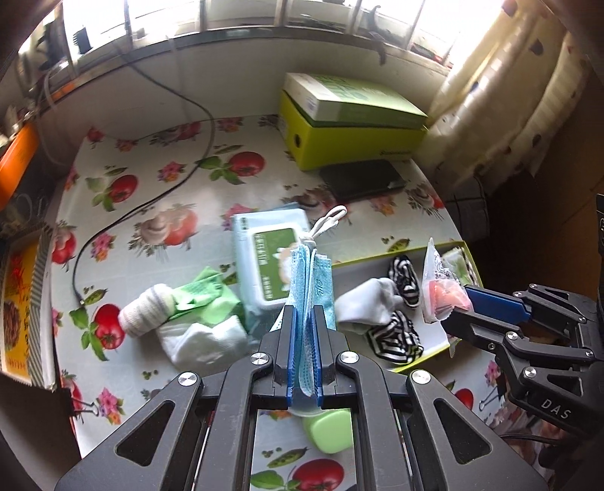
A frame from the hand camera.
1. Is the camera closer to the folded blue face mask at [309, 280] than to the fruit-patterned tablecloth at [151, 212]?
yes
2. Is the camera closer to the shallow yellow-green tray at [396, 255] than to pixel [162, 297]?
no
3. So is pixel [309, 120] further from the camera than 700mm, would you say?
no
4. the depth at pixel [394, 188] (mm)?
around 408mm
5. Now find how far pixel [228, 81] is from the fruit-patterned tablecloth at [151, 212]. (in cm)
around 28.8cm
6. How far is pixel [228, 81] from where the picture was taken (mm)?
around 347mm
